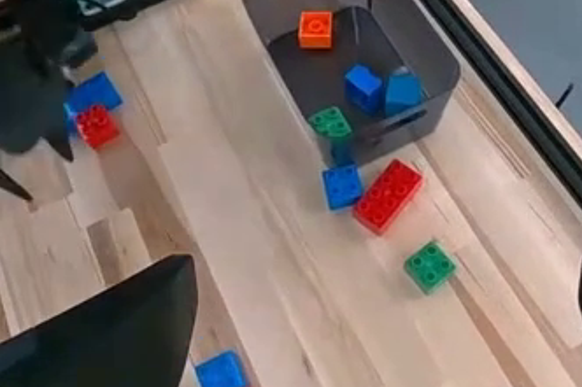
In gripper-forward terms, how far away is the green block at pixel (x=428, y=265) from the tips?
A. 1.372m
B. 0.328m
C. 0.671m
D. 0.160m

B.

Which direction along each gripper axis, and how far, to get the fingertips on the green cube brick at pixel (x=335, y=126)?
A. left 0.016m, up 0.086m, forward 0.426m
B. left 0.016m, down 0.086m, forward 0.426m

B.

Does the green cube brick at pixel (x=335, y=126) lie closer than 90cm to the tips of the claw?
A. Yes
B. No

A.

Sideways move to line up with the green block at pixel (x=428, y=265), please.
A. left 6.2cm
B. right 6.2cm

B.

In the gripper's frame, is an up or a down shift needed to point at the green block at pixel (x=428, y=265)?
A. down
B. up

A.

